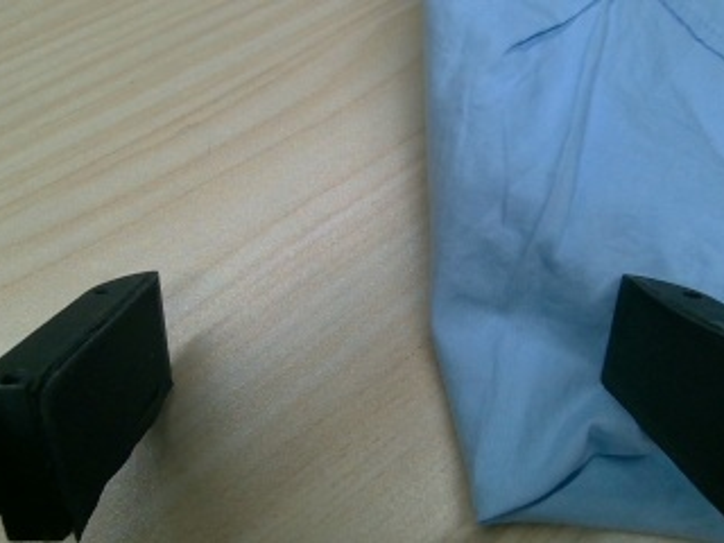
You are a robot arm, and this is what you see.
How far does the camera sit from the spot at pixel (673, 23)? It's about 5.9 inches away.
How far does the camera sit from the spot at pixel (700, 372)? It's about 2.9 inches away.
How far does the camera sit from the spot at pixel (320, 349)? It's about 4.2 inches away.
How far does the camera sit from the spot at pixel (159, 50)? It's about 5.5 inches away.
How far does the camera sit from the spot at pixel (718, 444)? It's about 2.8 inches away.
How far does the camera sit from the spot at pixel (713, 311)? It's about 3.0 inches away.
